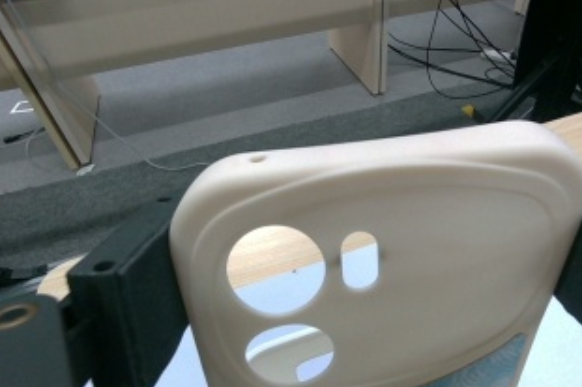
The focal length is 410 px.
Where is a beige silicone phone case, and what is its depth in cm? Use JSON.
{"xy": [465, 197], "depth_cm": 7.5}
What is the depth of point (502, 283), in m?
0.085
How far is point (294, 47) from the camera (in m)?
2.175
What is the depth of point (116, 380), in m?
0.067
